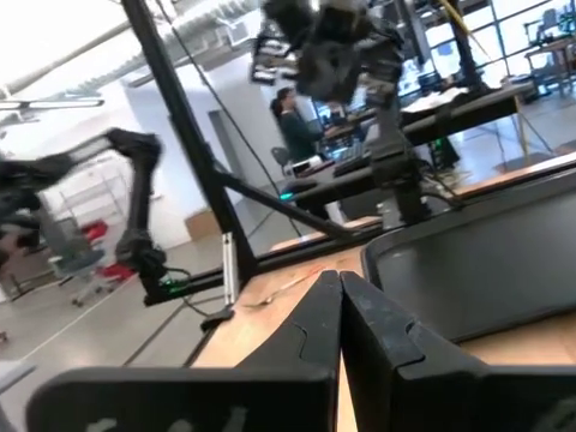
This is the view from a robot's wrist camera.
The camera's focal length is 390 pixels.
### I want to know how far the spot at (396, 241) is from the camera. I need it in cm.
Close to 70.3 cm.

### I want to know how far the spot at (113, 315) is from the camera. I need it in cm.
Close to 388.3 cm.

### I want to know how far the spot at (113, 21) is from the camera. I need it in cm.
Close to 474.7 cm.

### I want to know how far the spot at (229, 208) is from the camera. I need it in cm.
Close to 80.4 cm.

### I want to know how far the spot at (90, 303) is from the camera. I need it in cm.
Close to 467.5 cm.

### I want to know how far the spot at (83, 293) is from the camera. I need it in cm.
Close to 504.3 cm.

